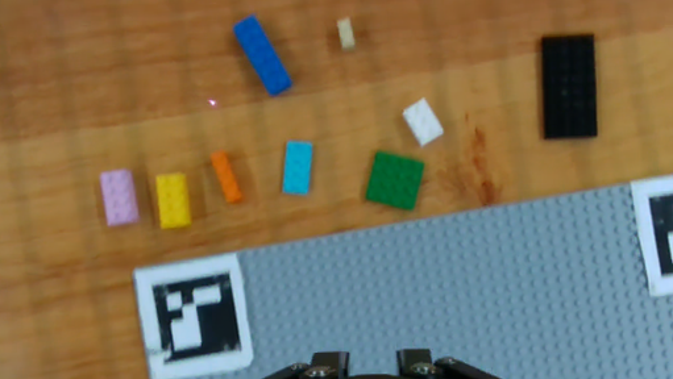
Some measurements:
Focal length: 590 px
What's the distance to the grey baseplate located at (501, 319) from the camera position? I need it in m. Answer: Roughly 0.359 metres.
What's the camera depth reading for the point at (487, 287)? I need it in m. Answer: Roughly 0.360 metres.
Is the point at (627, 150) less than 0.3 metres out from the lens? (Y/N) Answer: N.
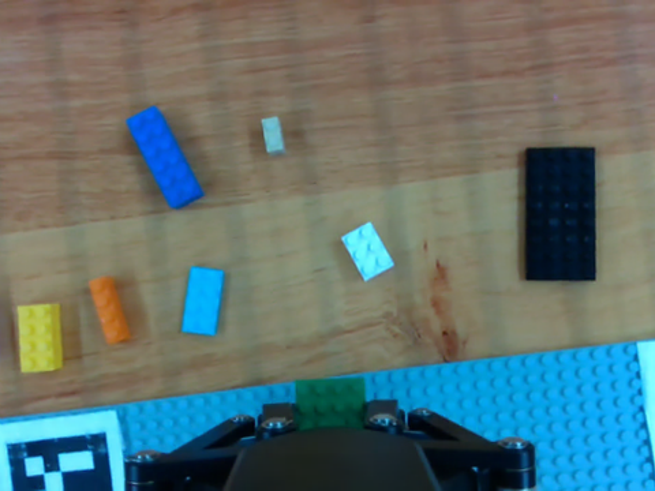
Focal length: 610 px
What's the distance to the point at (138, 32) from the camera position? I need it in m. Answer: Roughly 0.300 metres.
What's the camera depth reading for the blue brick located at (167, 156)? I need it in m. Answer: Roughly 0.287 metres.
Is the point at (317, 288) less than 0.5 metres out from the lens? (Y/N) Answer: Y.
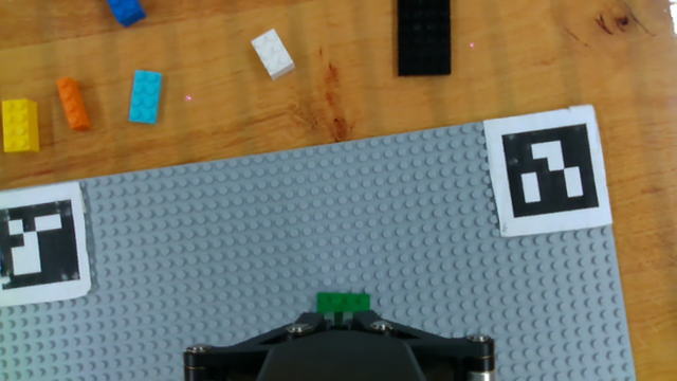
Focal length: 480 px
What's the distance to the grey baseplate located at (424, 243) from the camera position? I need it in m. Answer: Roughly 0.281 metres.
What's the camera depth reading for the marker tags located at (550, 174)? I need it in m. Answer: Roughly 0.279 metres.
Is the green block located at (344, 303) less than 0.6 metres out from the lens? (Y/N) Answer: Y.
